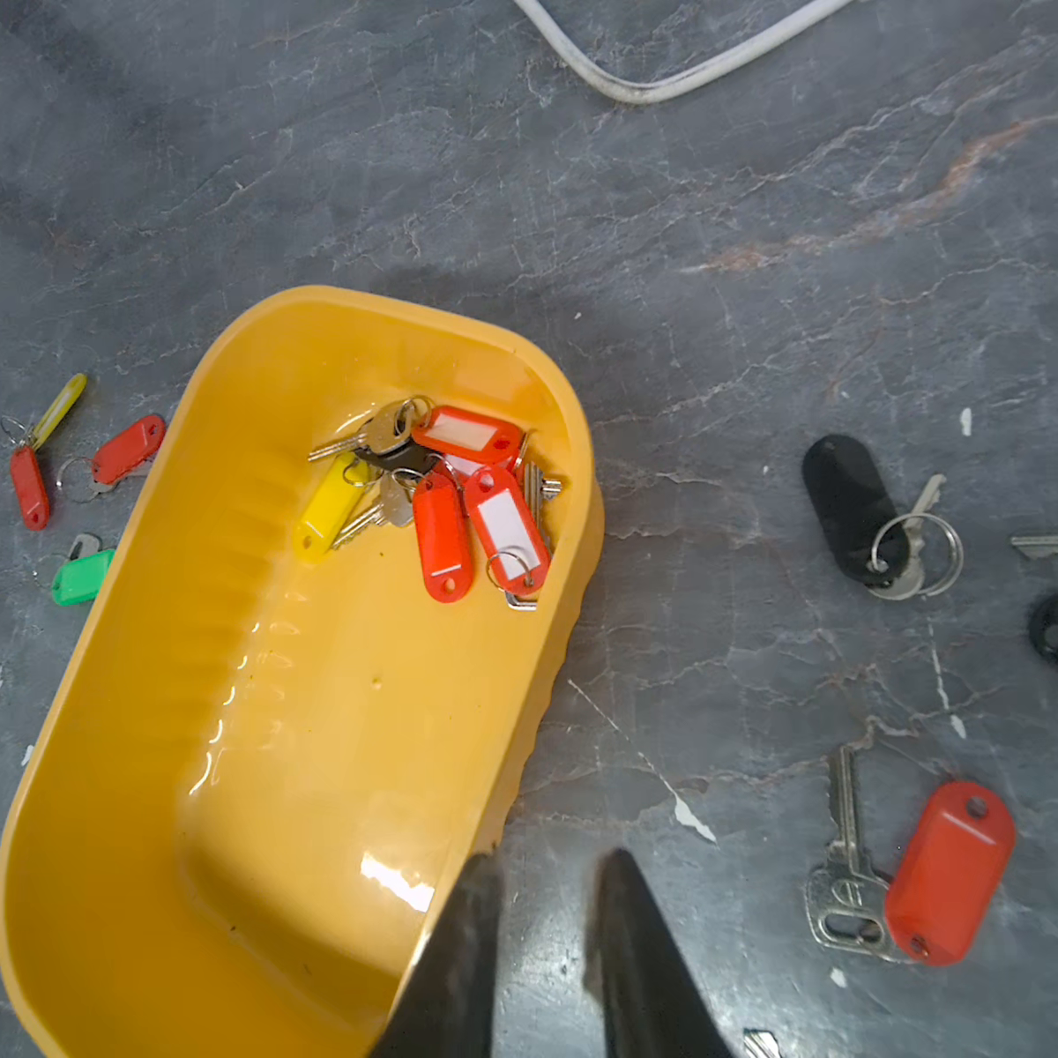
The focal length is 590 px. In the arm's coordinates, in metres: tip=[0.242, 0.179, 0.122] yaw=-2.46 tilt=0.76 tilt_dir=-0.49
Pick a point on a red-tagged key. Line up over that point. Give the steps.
Red-tagged key: pixel (945, 883)
Going straight down, the gripper lands at: (672, 761)
Offset right in the image ≈ 0.077 m
Offset up in the image ≈ -0.027 m
Image right, in the arm's axes = (cos(yaw), sin(yaw)) = (cos(-2.46), sin(-2.46)) = (-0.777, -0.630)
Image up, in the arm's axes = (-sin(yaw), cos(yaw)) = (0.630, -0.777)
Move = offset right × image right + offset up × image up = 0.077 × (-0.777, -0.630) + (-0.027) × (0.630, -0.777) = (-0.077, -0.028) m
New position = tip + move = (0.242, 0.179) + (-0.077, -0.028) = (0.165, 0.151) m
Length of the move = √((-0.077)² + (-0.028)²) = 0.082 m
Lined up before moving (within 0.02 m)? 0.082 ≥ 0.02, so no
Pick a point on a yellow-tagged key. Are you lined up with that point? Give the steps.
Yellow-tagged key: pixel (333, 501)
Going straight down, the gripper lands at: (672, 761)
Offset right in the image ≈ -0.141 m
Offset up in the image ≈ 0.095 m
Image right, in the arm's axes = (cos(yaw), sin(yaw)) = (cos(-2.46), sin(-2.46)) = (-0.777, -0.630)
Image up, in the arm's axes = (-sin(yaw), cos(yaw)) = (0.630, -0.777)
Move = offset right × image right + offset up × image up = -0.141 × (-0.777, -0.630) + 0.095 × (0.630, -0.777) = (0.169, 0.015) m
New position = tip + move = (0.242, 0.179) + (0.169, 0.015) = (0.411, 0.194) m
Length of the move = √(0.169² + 0.015²) = 0.170 m
Lined up (within 0.02 m)? 0.170 ≥ 0.02, so no
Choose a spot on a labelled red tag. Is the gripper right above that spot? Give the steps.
Labelled red tag: pixel (134, 446)
Going straight down, the gripper lands at: (672, 761)
Offset right in the image ≈ -0.279 m
Offset up in the image ≈ 0.136 m
Image right, in the arm's axes = (cos(yaw), sin(yaw)) = (cos(-2.46), sin(-2.46)) = (-0.777, -0.630)
Image up, in the arm's axes = (-sin(yaw), cos(yaw)) = (0.630, -0.777)
Move = offset right × image right + offset up × image up = -0.279 × (-0.777, -0.630) + 0.136 × (0.630, -0.777) = (0.302, 0.070) m
New position = tip + move = (0.242, 0.179) + (0.302, 0.070) = (0.544, 0.249) m
Length of the move = √(0.302² + 0.070²) = 0.310 m
Lined up (within 0.02 m)? 0.310 ≥ 0.02, so no
